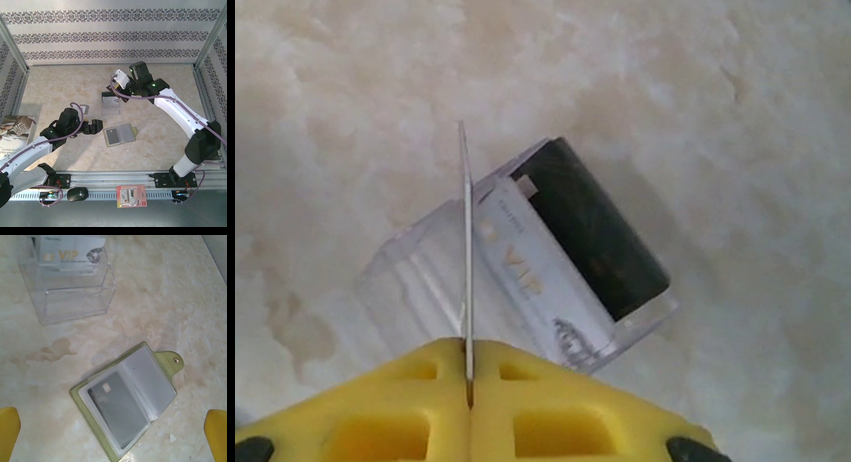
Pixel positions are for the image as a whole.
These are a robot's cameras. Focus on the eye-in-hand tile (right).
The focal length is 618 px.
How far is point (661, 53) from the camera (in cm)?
41.0
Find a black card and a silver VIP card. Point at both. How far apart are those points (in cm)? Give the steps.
Black card: at (593, 230), depth ≈ 29.0 cm
Silver VIP card: at (532, 284), depth ≈ 29.2 cm
Difference across the image ≈ 3.9 cm
Depth difference = 29.2 − 29.0 = 0.2 cm
Total distance = √(difference across the image² + depth difference²) = √(3.9² + 0.2²) = 3.9 cm
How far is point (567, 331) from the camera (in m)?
0.284
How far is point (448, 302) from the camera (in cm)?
33.2
